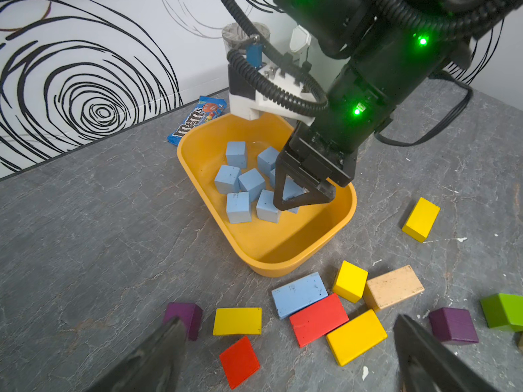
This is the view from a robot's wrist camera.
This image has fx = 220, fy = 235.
Q: The red block sits on which side of the fingers, left or right?
A: I'd say right.
Q: How much does the wrist need to advance for the fingertips to be even with the red block?
A: Roughly 9.8 cm ahead of the tips.
Q: The blue brick left of the gripper? Answer yes or no.
A: No
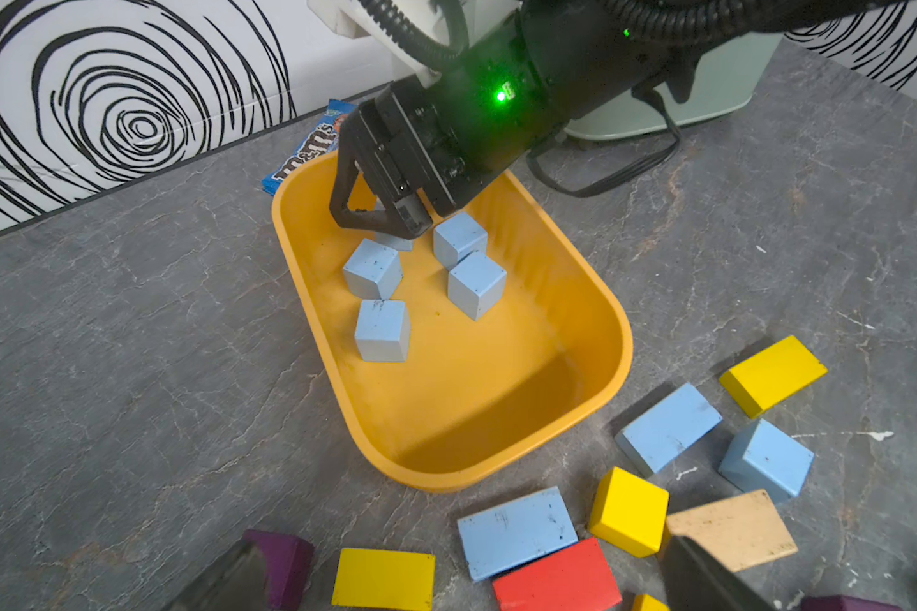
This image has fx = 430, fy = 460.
Q: How much does the wrist need to advance for the fingertips to be even with the yellow tray at (450,480)?
A: Roughly 7.8 cm ahead of the tips.
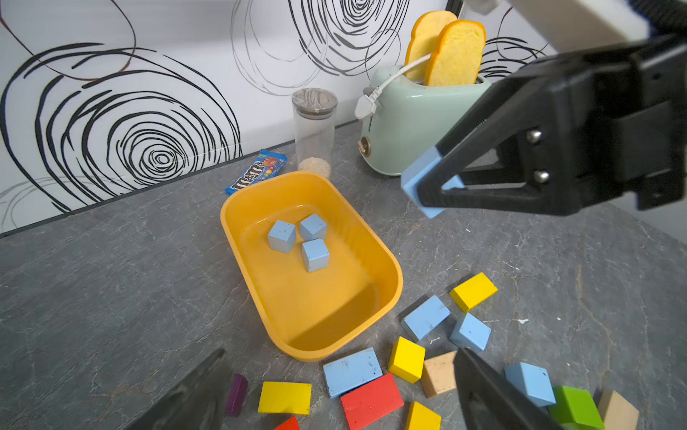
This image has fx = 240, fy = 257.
Q: How much does the wrist need to advance for the fingertips to be even with the toaster?
A: Roughly 37.1 cm ahead of the tips.
